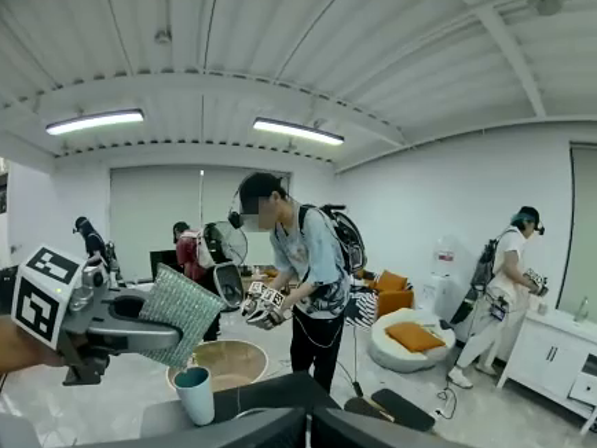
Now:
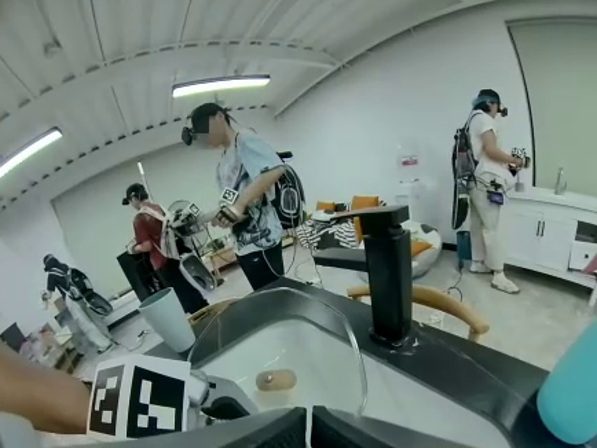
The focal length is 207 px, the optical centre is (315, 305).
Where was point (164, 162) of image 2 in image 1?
[223, 178]
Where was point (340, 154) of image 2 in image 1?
[384, 227]
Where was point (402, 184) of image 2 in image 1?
[433, 276]
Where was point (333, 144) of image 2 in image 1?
[380, 217]
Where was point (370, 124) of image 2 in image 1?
[420, 209]
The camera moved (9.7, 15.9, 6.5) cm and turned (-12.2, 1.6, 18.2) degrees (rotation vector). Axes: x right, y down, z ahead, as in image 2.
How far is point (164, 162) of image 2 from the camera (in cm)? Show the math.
Same point in image 1: (223, 178)
Lens distortion: too large to triangulate
Depth ≈ 275.2 cm
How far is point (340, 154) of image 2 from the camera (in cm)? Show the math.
Same point in image 1: (384, 227)
Lens distortion: too large to triangulate
Depth ≈ 287.1 cm
